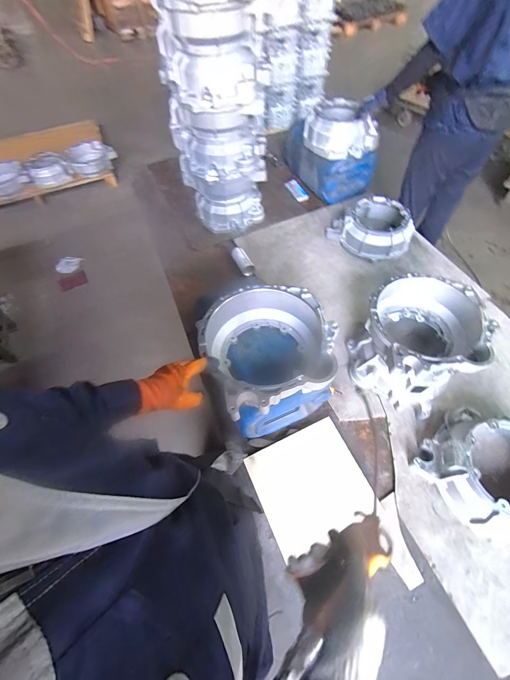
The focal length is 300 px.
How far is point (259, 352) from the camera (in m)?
0.683
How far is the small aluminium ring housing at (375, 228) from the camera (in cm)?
129.5
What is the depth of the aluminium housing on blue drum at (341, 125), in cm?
135.6
